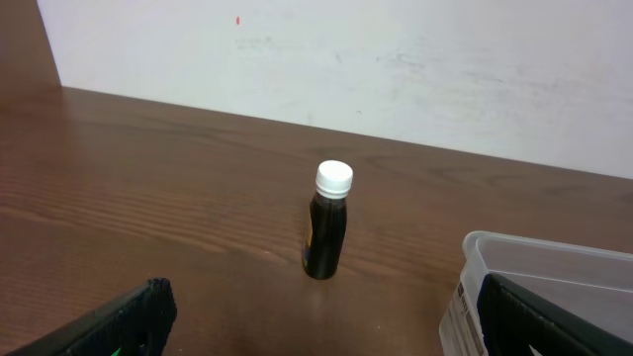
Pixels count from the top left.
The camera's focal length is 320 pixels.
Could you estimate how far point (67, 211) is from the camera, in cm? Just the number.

34.3

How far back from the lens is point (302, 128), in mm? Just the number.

614

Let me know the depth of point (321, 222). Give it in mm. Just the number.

275

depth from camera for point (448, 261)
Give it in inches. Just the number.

13.9

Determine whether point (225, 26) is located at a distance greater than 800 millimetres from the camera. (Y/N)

N

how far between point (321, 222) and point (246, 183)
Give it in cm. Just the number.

19.0

